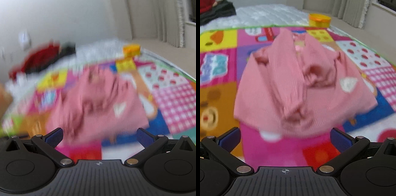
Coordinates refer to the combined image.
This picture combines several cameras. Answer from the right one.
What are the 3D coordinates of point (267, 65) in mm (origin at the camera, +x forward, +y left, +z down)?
(345, 77, -81)

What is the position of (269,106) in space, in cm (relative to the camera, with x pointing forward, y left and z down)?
(28.0, 5.7, 1.7)

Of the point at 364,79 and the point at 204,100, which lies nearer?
the point at 204,100

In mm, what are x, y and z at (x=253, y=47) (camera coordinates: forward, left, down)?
(486, 161, -189)

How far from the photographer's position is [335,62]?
0.419 m

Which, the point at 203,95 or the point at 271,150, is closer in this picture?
the point at 271,150

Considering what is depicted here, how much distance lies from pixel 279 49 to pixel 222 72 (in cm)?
17.9

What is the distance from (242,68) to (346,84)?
29.4 centimetres

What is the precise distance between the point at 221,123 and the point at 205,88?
0.126 metres

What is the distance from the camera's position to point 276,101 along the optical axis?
287 millimetres

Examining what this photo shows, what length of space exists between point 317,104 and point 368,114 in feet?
0.468

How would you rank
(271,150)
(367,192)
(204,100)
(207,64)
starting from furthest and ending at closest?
(207,64) → (204,100) → (271,150) → (367,192)

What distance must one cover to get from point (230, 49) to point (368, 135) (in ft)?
1.685

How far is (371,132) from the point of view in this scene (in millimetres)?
293

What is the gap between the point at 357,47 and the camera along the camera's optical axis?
2.031ft

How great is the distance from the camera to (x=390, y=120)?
32.5 centimetres

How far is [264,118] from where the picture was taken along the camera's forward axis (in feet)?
0.908

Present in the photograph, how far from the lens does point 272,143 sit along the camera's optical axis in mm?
250

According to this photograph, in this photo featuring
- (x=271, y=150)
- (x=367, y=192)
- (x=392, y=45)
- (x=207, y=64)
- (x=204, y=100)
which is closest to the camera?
(x=367, y=192)

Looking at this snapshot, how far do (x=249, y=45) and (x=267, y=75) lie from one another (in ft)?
0.823

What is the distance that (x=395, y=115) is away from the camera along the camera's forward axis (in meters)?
0.342

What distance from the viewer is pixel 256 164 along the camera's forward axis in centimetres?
21.7
